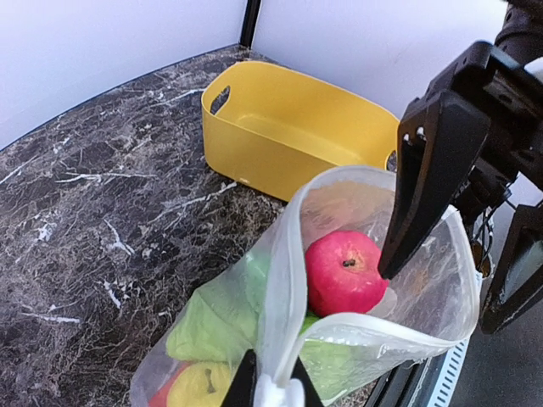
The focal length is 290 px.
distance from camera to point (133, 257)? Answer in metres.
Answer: 0.340
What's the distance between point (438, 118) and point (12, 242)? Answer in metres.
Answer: 0.476
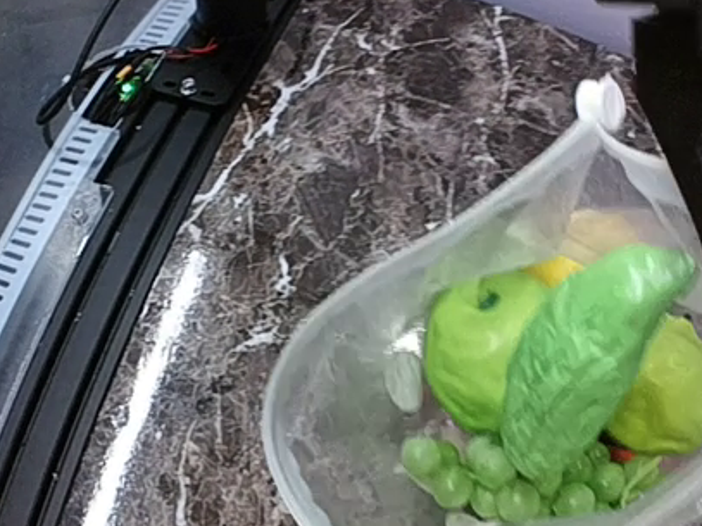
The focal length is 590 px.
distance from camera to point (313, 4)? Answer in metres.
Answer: 0.546
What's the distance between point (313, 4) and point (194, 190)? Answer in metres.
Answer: 0.247
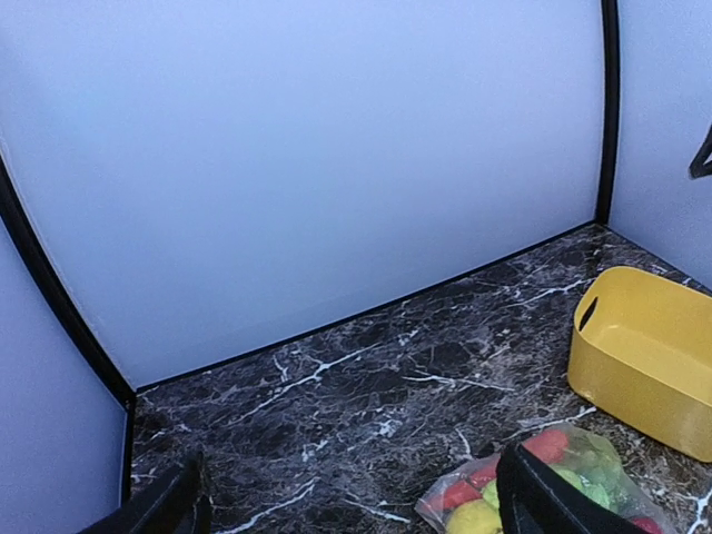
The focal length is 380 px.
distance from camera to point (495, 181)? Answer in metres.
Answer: 0.708
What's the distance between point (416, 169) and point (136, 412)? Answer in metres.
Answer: 0.660
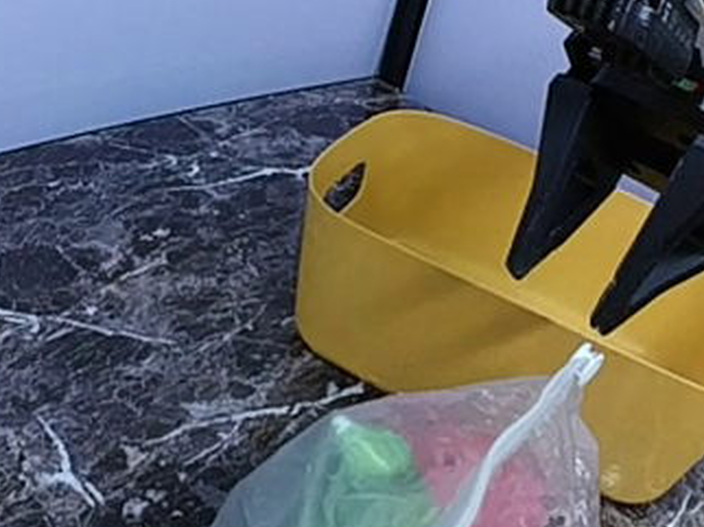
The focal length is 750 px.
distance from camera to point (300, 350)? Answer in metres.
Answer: 0.495
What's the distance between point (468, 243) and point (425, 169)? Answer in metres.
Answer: 0.071
